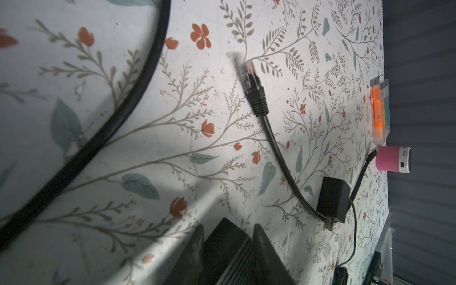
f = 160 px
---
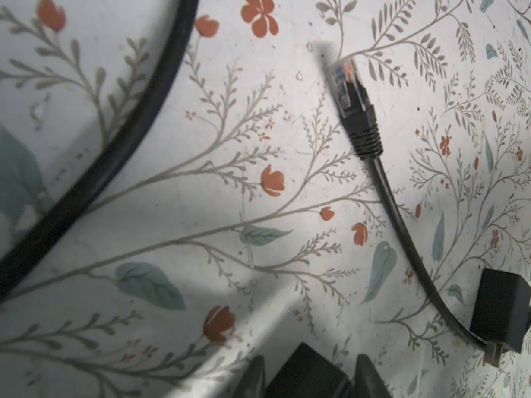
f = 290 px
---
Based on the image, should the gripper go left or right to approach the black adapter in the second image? right
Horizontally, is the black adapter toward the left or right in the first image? right
